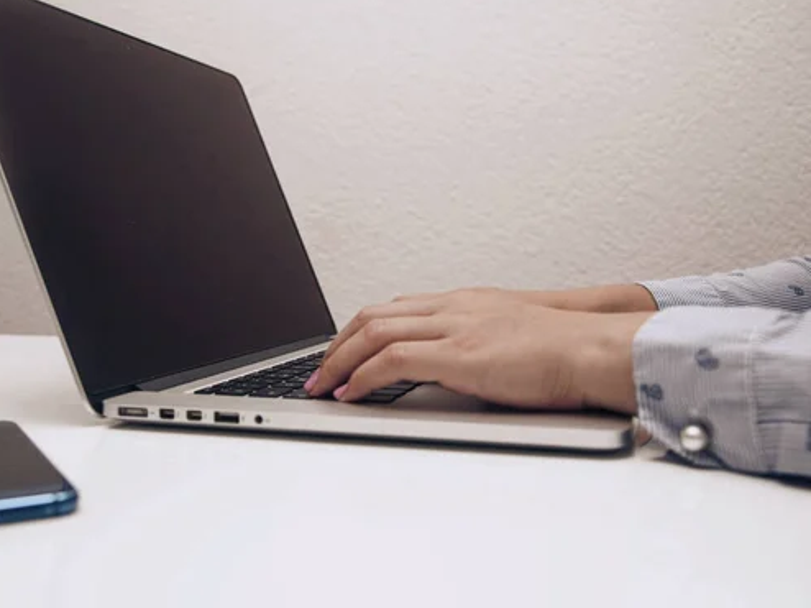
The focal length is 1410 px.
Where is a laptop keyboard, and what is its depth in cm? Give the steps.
Pixel: (294, 383)
Opposite edges: (196, 391), (414, 386)
Span in pixels = √((414 - 196)² + (391 - 386)²) = 218 px
Physical span ≈ 9.8 cm
Depth = focal length × physical span / span in pixels = 1410 × 9.8 / 218 = 63.4 cm
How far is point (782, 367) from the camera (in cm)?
51.0
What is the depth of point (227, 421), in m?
0.57
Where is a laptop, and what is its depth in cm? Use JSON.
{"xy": [176, 235], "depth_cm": 69.5}
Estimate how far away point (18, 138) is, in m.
0.59
